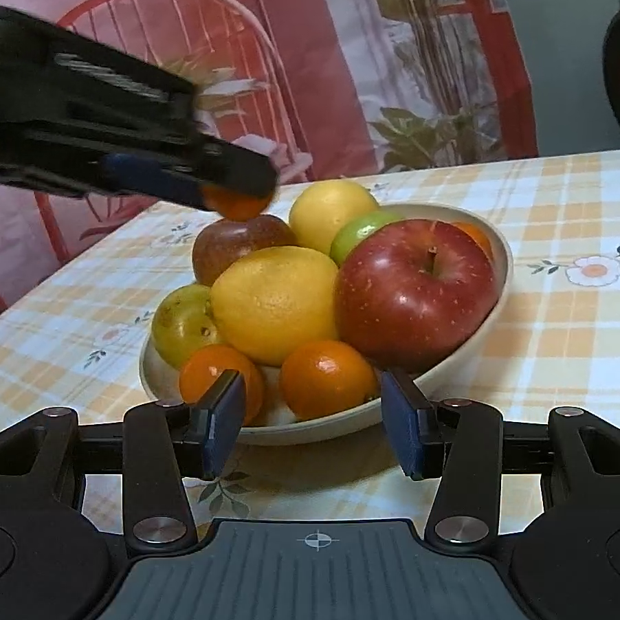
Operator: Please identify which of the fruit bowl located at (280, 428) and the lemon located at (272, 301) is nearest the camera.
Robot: fruit bowl
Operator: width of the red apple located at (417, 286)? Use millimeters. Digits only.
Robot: 58
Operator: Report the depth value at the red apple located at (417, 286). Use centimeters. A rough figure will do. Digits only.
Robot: 19
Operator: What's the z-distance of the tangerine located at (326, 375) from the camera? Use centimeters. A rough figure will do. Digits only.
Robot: 19
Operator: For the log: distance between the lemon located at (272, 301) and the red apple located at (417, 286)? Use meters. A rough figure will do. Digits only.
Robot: 0.07
